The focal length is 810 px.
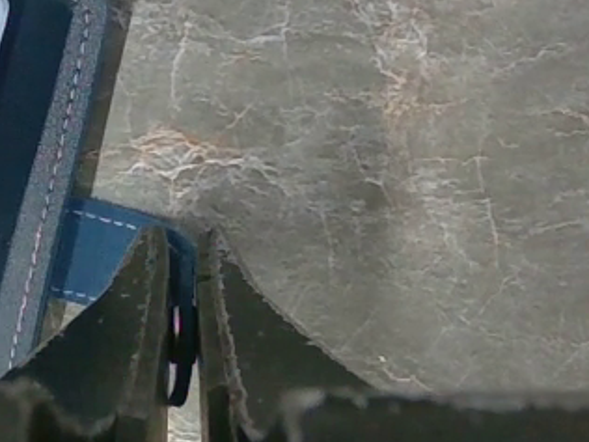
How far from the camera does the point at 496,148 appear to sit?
0.511ft

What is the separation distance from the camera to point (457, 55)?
151 mm

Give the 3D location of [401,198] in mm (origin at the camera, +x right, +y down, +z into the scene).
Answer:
(20, -5, 158)

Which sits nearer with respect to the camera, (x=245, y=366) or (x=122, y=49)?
(x=245, y=366)

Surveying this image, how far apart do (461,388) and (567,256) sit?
0.109 feet

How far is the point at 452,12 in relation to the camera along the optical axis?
149 millimetres

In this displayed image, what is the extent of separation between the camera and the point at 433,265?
0.530ft

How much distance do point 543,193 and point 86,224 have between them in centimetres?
8.8

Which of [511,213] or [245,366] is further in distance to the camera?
[511,213]

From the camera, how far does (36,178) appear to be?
0.150 meters

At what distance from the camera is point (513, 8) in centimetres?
14.9

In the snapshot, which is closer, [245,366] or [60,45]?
[245,366]

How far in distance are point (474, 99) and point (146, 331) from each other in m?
0.085

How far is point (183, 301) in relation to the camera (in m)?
0.108

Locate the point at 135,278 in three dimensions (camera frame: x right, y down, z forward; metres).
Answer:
(-0.023, 0.008, 0.114)

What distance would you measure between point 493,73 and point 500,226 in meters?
0.029

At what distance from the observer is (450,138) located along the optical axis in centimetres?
15.5

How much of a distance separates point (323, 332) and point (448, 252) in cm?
2.9

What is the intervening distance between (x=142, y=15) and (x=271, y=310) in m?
0.072

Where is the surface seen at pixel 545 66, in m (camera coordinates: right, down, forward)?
(0.045, -0.029, 0.152)

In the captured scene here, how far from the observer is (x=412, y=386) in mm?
168
